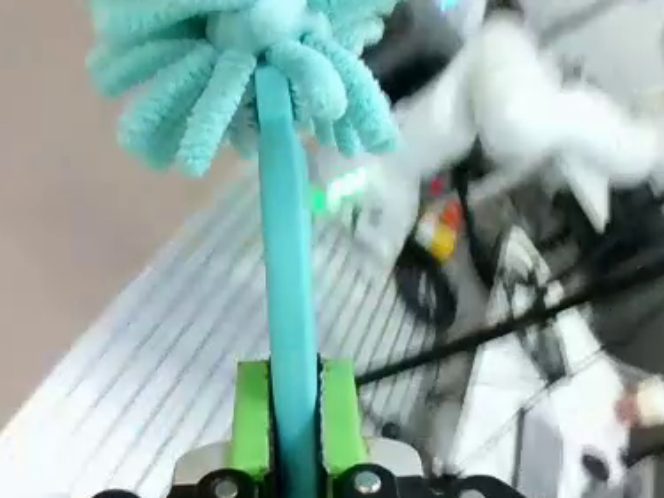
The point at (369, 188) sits 101.3 cm from the camera.
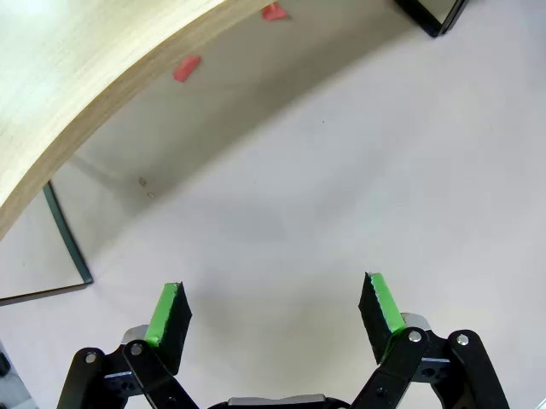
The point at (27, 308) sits 26.1 cm from the camera.
